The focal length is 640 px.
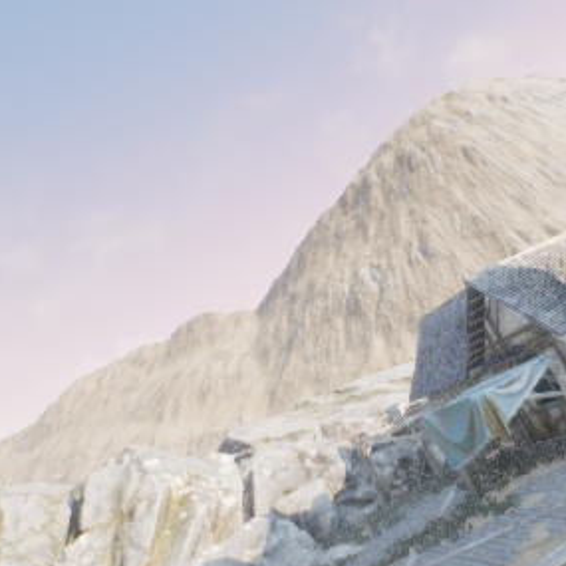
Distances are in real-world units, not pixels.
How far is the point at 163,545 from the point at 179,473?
3.87 metres

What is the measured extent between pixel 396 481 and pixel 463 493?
636 cm

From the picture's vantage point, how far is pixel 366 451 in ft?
85.7

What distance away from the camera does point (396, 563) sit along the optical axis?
17593 mm

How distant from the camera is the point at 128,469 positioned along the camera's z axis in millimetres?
29527

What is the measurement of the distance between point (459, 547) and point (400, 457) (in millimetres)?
12966

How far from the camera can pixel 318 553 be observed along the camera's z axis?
22124 mm

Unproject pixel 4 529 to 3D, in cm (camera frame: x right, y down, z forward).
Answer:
(-1101, 1011, 2776)

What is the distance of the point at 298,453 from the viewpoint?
31.7m

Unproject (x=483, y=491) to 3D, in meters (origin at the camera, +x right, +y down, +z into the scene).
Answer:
(6.44, 6.61, 19.18)

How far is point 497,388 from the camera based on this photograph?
56.9 feet

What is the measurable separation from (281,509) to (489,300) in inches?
538

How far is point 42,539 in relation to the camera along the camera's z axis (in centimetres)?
2815

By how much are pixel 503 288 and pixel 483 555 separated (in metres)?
8.76

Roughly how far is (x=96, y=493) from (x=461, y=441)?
57.4 ft

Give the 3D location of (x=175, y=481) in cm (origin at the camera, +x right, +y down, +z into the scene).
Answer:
(-437, 868, 2844)

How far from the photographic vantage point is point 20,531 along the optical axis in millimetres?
28001

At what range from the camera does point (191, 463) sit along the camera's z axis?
3005 centimetres
